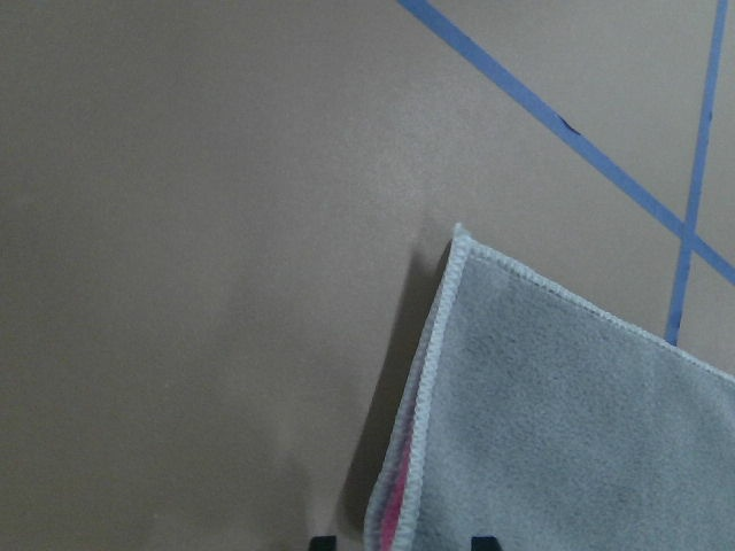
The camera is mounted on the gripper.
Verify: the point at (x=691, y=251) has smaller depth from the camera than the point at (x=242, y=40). No.
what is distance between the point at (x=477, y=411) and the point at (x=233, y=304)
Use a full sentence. Measured point to point, the point at (x=477, y=411) and the point at (x=233, y=304) are 0.095 m apart.
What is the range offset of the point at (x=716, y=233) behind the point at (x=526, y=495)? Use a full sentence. From the camera, the point at (x=716, y=233) is more distant than the point at (x=526, y=495) by 0.096 m.
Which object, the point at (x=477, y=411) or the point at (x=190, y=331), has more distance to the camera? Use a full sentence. Comparing how far the point at (x=477, y=411) and the point at (x=190, y=331) are from the camera, the farther is the point at (x=477, y=411).
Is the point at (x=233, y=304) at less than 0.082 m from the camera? No.
